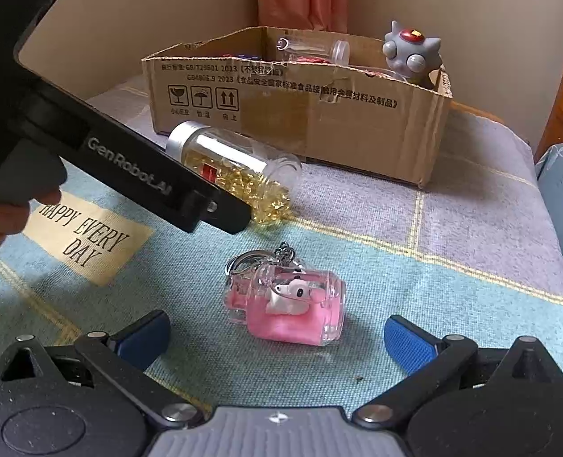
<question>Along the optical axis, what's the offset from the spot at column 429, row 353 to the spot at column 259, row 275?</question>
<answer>0.027 m</answer>
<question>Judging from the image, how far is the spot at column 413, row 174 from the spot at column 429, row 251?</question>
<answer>0.065 m</answer>
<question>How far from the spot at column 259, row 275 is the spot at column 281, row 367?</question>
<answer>0.048 m</answer>
